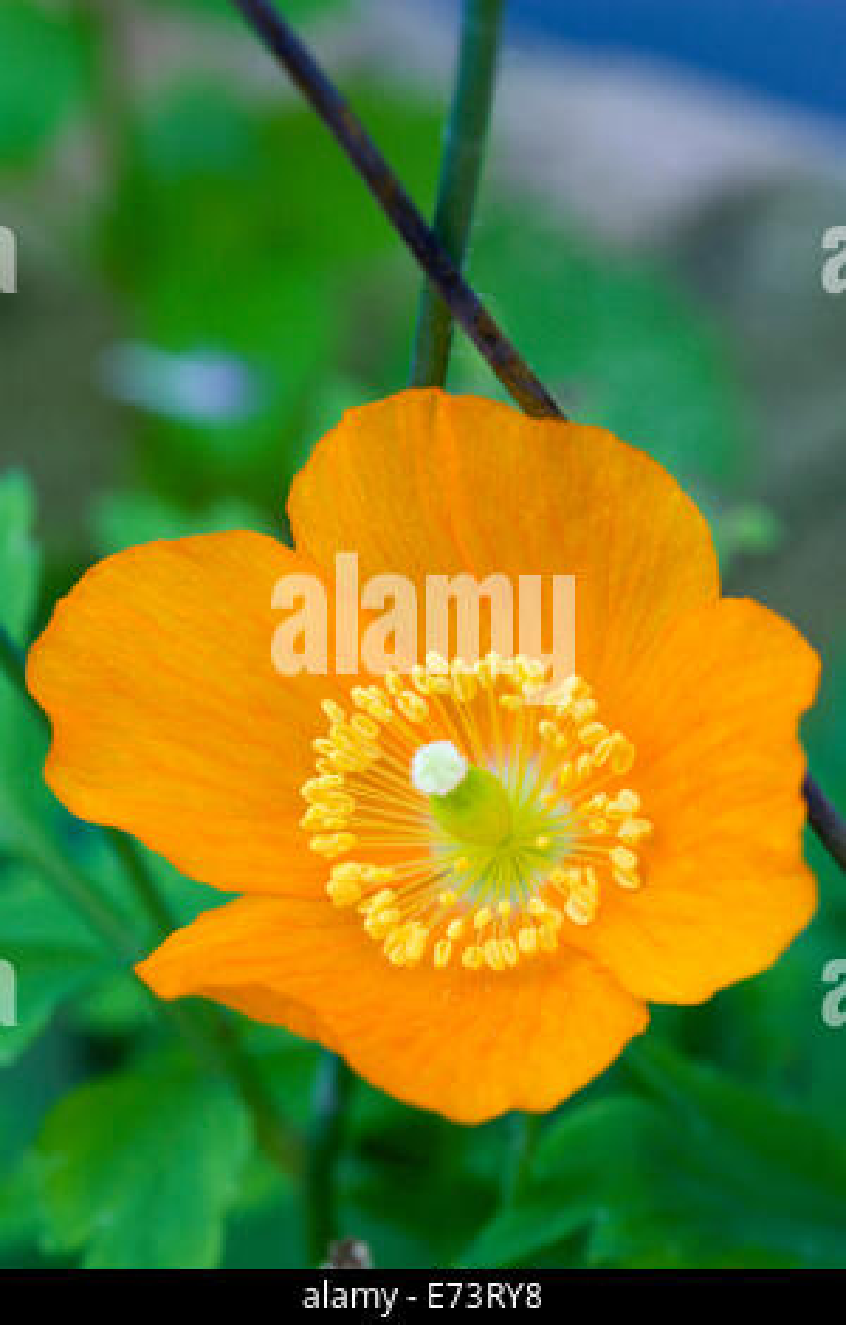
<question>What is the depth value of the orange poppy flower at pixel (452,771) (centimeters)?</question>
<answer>18.5 centimeters</answer>
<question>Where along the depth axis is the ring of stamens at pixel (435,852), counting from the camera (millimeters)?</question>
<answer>195 millimeters</answer>
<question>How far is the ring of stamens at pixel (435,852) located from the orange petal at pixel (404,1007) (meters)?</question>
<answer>0.022 meters</answer>
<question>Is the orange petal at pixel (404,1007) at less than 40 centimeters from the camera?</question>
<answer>Yes</answer>
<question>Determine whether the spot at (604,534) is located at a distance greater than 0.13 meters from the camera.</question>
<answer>Yes</answer>
